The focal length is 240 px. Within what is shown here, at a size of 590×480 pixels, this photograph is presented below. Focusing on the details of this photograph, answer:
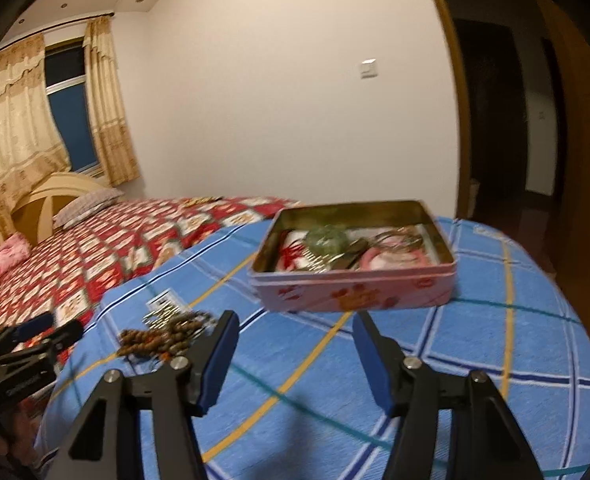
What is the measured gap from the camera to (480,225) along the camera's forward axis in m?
0.291

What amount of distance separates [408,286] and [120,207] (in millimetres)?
1575

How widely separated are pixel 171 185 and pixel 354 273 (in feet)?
7.933

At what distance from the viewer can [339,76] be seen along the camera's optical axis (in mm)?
1073

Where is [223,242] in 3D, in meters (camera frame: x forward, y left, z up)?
(0.366, 0.111, -0.003)

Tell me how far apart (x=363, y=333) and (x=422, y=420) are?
0.053 metres

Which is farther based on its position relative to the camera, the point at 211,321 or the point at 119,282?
the point at 119,282

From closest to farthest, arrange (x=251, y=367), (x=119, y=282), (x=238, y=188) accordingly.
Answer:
(x=251, y=367)
(x=119, y=282)
(x=238, y=188)

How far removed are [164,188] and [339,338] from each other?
250.9cm

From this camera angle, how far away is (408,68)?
0.872 meters

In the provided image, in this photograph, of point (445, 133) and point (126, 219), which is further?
point (445, 133)

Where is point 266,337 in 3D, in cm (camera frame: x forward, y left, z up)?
(20.5, 2.6, -8.7)

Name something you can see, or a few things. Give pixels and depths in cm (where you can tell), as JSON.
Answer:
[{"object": "tin", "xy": [355, 294], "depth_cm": 20.5}, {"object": "dark doorway", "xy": [496, 122]}]

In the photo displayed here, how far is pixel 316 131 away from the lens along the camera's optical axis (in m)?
1.292

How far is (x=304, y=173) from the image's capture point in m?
1.461

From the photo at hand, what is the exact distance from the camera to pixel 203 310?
247mm

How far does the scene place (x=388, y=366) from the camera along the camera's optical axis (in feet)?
0.228

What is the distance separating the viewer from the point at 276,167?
5.049ft
